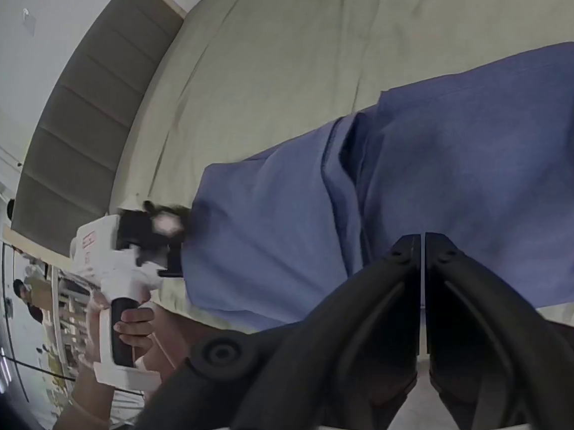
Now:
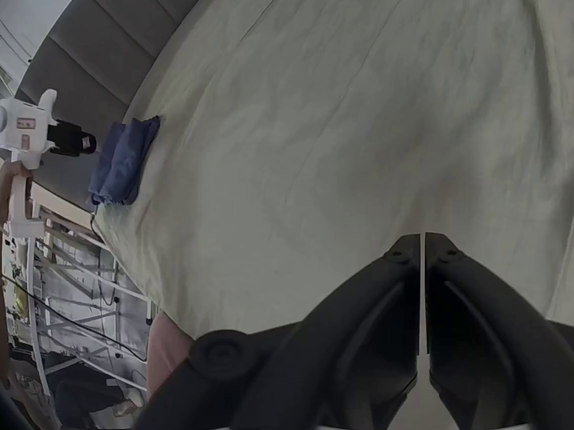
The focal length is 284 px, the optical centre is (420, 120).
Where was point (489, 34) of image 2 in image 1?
[316, 30]
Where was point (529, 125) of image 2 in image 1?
[329, 81]
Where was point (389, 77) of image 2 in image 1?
[259, 82]
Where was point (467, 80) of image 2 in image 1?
[298, 67]
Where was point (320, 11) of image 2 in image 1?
[227, 53]
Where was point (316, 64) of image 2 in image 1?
[223, 90]
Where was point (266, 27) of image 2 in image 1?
[198, 77]
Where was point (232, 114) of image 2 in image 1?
[181, 142]
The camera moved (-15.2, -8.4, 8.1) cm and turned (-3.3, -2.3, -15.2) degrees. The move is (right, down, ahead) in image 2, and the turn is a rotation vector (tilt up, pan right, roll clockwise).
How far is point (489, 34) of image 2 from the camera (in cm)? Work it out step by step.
Match in image 1: (316, 30)
Lens distortion: too large to triangulate
Estimated depth ≈ 26.5 cm
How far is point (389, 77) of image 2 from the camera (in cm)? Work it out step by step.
Match in image 1: (259, 82)
Lens distortion: too large to triangulate
Estimated depth ≈ 26.9 cm
